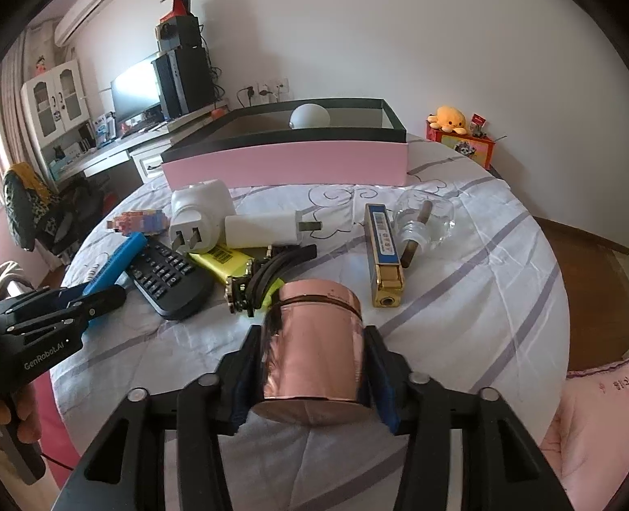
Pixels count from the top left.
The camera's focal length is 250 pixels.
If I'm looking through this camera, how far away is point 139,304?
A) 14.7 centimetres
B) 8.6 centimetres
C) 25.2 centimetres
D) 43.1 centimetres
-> A) 14.7 centimetres
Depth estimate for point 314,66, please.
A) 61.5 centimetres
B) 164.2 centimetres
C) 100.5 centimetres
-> C) 100.5 centimetres
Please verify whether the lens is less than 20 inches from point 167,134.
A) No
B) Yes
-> A) No
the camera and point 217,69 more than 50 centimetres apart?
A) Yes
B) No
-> A) Yes
